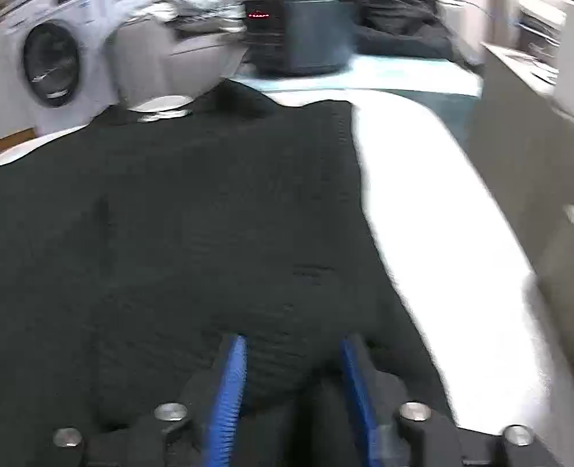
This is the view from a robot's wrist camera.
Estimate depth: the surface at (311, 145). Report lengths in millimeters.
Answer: Close to 266 millimeters.
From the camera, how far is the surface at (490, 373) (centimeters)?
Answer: I'd say 15.1 centimeters.
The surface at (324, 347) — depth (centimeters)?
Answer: The depth is 15.1 centimeters.
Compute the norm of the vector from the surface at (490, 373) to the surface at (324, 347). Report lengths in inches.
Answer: 3.6 inches
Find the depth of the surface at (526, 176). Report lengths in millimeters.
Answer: 392 millimeters.
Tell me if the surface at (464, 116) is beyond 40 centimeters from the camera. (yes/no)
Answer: Yes
